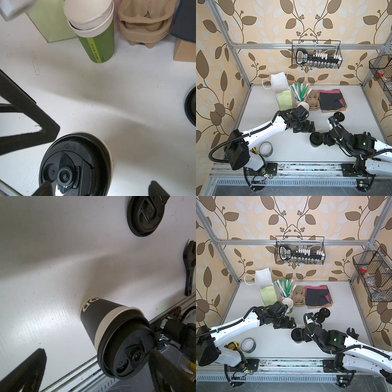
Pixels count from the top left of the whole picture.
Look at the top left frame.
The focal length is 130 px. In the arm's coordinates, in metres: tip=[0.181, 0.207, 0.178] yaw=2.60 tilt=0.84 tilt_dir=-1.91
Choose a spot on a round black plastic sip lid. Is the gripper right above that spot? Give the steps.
Round black plastic sip lid: at (74, 176)
Where the gripper would land: (109, 180)
Error right in the image ≈ -0.035 m
Error up in the image ≈ 0.004 m
Image right, in the arm's axes = (cos(yaw), sin(yaw)) = (cos(2.60), sin(2.60)) = (-0.857, 0.516)
Image up, in the arm's axes = (-sin(yaw), cos(yaw)) = (-0.516, -0.857)
Move = error right * image right + error up * image up = -0.035 * (-0.857, 0.516) + 0.004 * (-0.516, -0.857) = (0.028, -0.021) m
Target = tip + move = (0.181, 0.207) + (0.028, -0.021) = (0.209, 0.186) m
Length of the move = sqrt(0.028^2 + (-0.021)^2) = 0.035 m
Lined up (within 0.02 m)? 0.035 >= 0.02, so no
